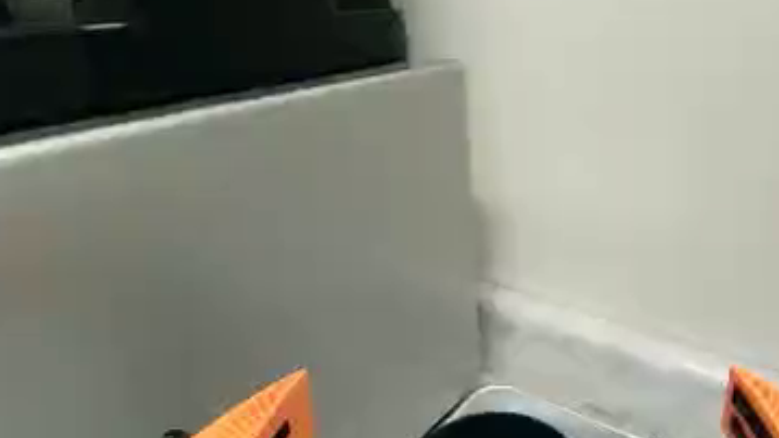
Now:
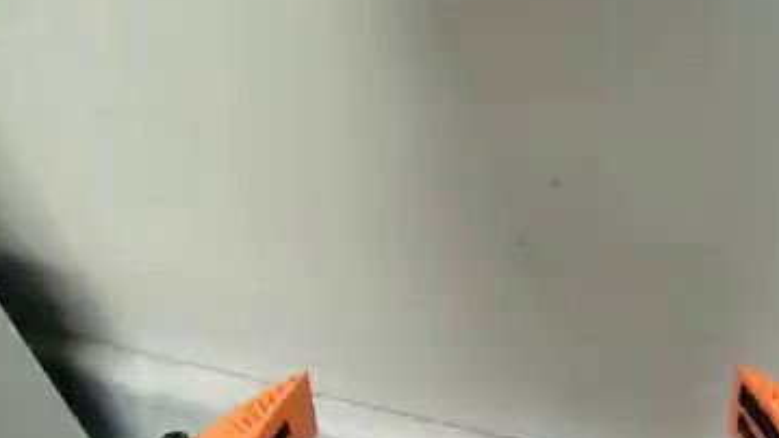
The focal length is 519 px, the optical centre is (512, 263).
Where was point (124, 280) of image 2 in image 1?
[536, 222]
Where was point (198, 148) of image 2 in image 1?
[693, 96]
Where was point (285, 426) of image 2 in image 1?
on the gripper
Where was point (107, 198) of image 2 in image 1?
[561, 143]
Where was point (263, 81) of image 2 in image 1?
out of view
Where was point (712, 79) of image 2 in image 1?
out of view
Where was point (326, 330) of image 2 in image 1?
[747, 282]
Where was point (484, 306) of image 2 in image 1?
out of view
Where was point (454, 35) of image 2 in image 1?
out of view
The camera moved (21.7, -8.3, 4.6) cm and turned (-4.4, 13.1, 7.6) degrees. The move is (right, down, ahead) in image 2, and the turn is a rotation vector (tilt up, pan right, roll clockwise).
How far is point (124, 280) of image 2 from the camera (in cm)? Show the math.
In image 1: (536, 222)
Lens distortion: small
Without the rotation = (536, 222) rotated by (4.4, -13.1, -7.6) degrees = (408, 186)
Shift in x = 408 - 124 = 284 px
Pixels from centre = 408 - 512 = -104 px
Depth = (focal length * move right - pixels from centre * move ahead) / shift = (519 * 21.7 - (-104) * 4.6) / 284 = (11262.3 - (-478.4)) / 284 = 11740.7 / 284 = 41.3 cm
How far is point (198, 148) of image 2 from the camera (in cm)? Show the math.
In image 1: (693, 96)
Lens distortion: small
Without the rotation = (693, 96) rotated by (4.4, -13.1, -7.6) degrees = (546, 45)
Shift in x = 546 - 198 = 348 px
Pixels from centre = 546 - 512 = 34 px
Depth = (focal length * move right - pixels from centre * move ahead) / shift = (519 * 21.7 - 34 * 4.6) / 348 = (11262.3 - 156.4) / 348 = 11105.9 / 348 = 31.9 cm
